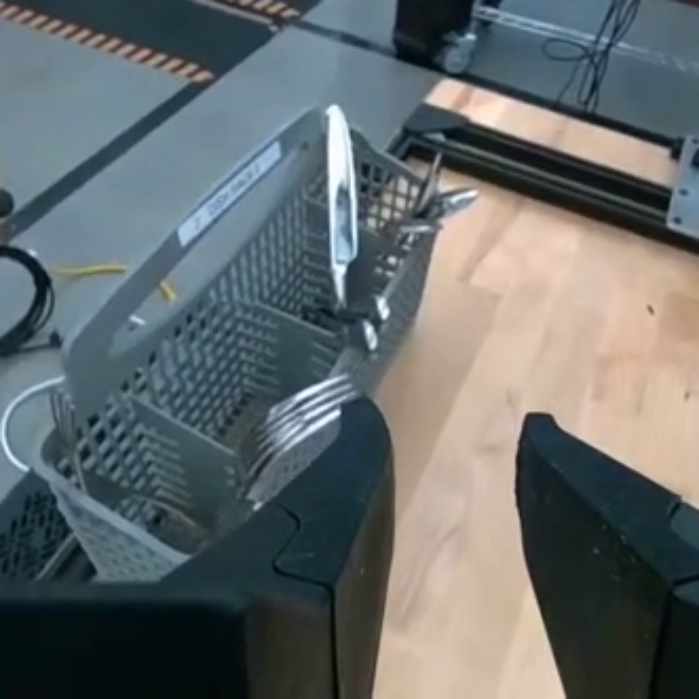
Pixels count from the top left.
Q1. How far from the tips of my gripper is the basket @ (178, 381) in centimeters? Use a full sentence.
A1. The basket is located 31 cm from the end effector's fingertips.

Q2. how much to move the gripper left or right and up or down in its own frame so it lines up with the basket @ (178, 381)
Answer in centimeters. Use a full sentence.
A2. The sideways and vertical offset from the gripper's axis to the basket @ (178, 381) is 14 cm left and 11 cm down.

